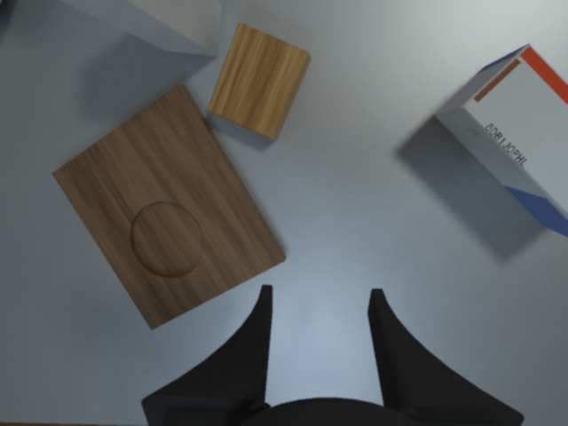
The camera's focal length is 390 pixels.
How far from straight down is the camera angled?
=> Around 14 deg
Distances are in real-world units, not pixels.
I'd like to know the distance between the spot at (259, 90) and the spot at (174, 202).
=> Around 3.1 inches
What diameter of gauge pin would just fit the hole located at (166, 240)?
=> Around 1.8 inches
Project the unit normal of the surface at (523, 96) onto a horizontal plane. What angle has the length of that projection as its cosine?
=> Around 90 deg
